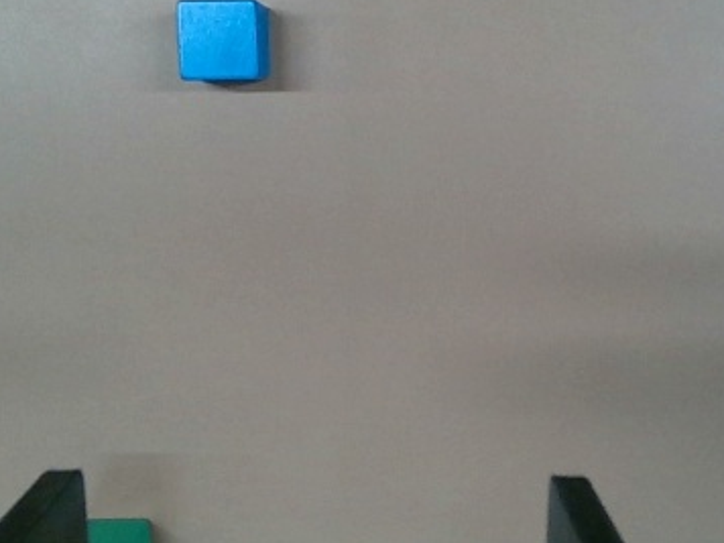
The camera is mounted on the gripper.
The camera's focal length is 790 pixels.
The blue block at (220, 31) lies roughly 37.3 centimeters from the fingertips.
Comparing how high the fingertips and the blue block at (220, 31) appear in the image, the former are lower.
